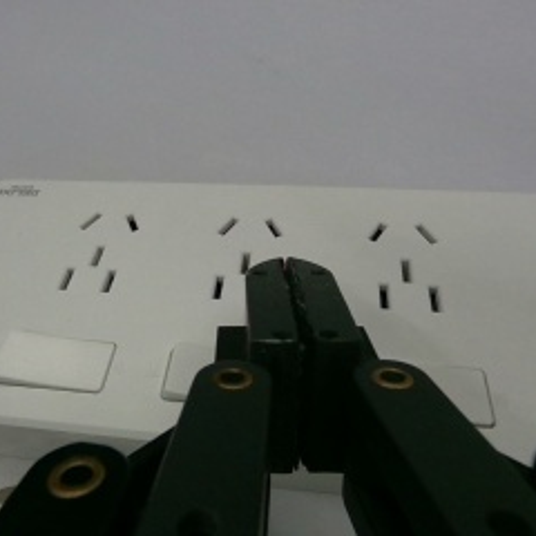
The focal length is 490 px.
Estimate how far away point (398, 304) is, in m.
0.123
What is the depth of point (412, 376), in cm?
7.1
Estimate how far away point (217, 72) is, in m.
0.254
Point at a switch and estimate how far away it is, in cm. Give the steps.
Position in the image: (43, 362)
Opposite edges: (48, 388), (55, 337)
Apparent span = sqrt((55 - 48)^2 + (388 - 337)^2) = 51 px
True span ≈ 1.3 cm
Distance = focal length * true span / apparent span = 490 * 1.3 / 51 = 12.5 cm
